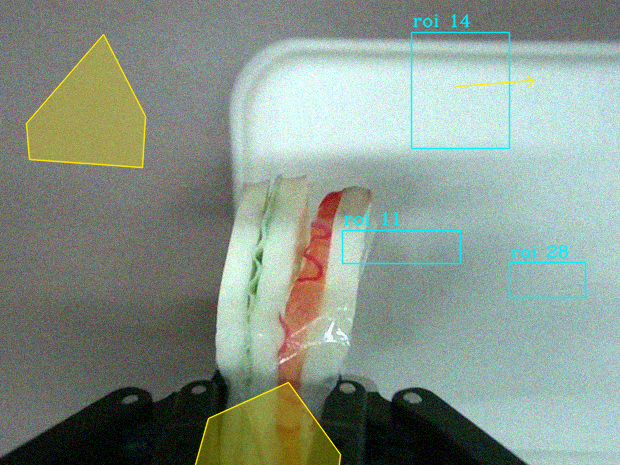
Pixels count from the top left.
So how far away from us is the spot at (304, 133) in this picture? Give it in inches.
Approx. 7.7 inches.
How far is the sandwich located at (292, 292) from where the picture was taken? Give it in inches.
Approx. 5.0 inches.
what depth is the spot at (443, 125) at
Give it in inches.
Approx. 7.7 inches.
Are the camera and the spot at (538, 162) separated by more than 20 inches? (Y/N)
N.
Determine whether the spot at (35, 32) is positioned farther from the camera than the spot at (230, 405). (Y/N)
Y.
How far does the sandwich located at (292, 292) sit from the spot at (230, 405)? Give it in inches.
Approx. 1.6 inches.
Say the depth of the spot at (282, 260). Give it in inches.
Approx. 5.3 inches.
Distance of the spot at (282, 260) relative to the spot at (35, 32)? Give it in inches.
Approx. 7.0 inches.
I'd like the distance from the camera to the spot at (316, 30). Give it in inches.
Approx. 7.3 inches.
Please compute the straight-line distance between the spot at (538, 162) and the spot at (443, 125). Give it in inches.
Approx. 2.2 inches.
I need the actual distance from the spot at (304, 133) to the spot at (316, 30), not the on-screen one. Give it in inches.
Approx. 2.0 inches.
